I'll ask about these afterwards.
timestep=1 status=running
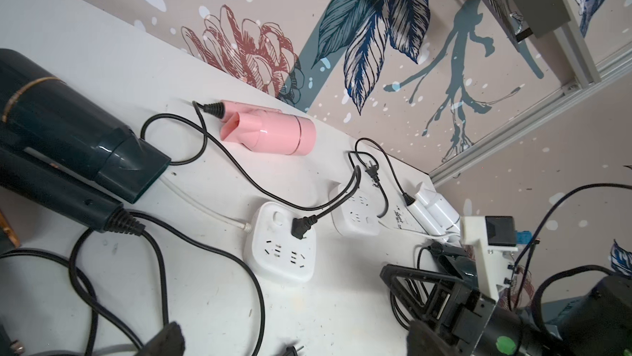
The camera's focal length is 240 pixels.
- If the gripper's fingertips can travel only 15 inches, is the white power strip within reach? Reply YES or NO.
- YES
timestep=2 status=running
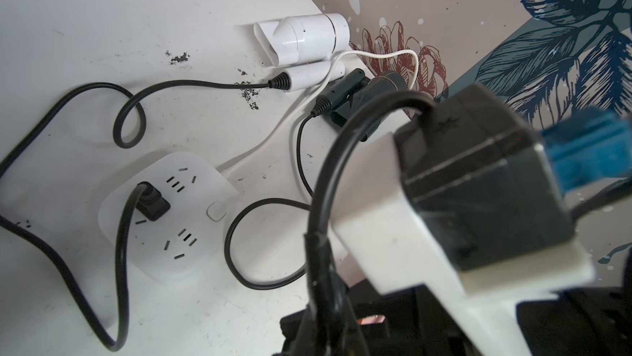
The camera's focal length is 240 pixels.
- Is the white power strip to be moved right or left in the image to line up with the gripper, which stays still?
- right
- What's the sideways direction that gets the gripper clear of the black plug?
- right
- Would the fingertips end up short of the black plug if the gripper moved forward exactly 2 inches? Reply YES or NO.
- YES
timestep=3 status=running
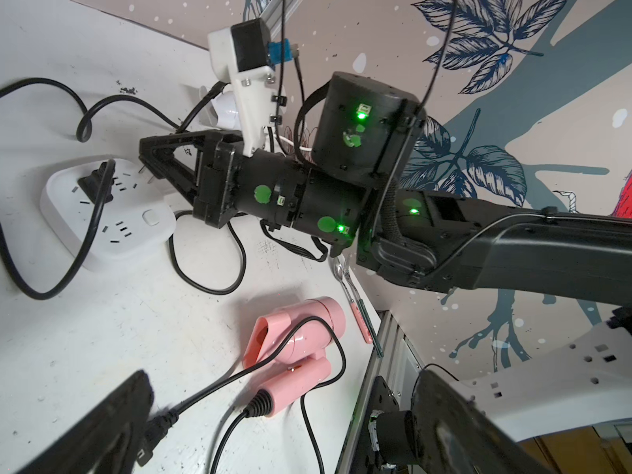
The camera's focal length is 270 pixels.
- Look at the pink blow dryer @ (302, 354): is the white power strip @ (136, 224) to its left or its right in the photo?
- left
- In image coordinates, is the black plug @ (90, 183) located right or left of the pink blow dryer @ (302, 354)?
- left
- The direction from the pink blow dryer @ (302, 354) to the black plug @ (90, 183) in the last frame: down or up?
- up
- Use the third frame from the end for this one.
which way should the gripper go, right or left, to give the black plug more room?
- left
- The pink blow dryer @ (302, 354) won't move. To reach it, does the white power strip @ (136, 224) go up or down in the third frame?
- down
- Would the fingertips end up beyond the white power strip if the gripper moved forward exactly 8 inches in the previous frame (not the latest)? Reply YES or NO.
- YES
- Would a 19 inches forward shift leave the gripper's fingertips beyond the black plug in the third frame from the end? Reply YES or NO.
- YES
